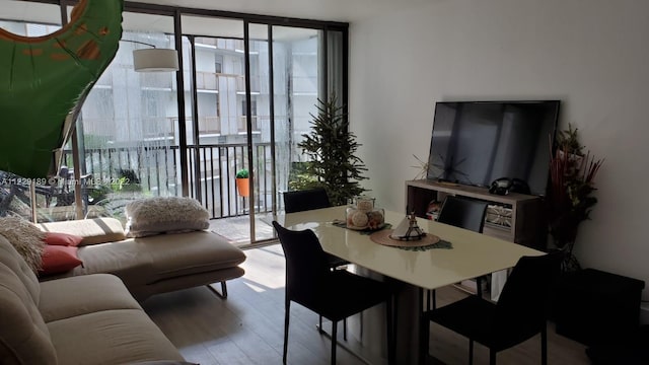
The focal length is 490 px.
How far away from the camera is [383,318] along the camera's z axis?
9.11 ft

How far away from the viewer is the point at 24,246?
9.78 feet

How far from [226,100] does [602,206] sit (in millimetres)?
3640

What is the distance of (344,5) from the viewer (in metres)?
4.55

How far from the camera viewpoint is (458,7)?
4.26 meters

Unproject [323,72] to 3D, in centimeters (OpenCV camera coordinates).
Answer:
(-1, -122, 546)

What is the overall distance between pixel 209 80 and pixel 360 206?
2.96m

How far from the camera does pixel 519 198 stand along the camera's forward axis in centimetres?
351

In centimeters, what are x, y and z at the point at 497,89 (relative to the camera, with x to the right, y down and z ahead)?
(140, -75, 399)

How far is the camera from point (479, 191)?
3887 millimetres

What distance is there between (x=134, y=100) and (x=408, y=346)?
3.26 meters

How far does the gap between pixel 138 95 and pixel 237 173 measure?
170cm

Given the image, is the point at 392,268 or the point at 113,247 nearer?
the point at 392,268

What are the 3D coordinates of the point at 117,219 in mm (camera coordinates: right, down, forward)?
(-1809, 323, 4312)

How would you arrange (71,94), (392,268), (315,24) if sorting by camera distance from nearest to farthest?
(71,94), (392,268), (315,24)

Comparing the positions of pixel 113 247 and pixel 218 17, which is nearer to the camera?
pixel 113 247

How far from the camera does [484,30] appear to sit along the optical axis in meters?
4.05

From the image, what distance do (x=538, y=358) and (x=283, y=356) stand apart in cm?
146

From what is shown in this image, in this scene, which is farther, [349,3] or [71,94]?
[349,3]

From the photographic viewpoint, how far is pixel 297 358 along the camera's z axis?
284cm

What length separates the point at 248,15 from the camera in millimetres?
4918

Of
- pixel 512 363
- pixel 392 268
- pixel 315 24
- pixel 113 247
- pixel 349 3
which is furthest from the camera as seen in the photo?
pixel 315 24

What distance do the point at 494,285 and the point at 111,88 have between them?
3.54m
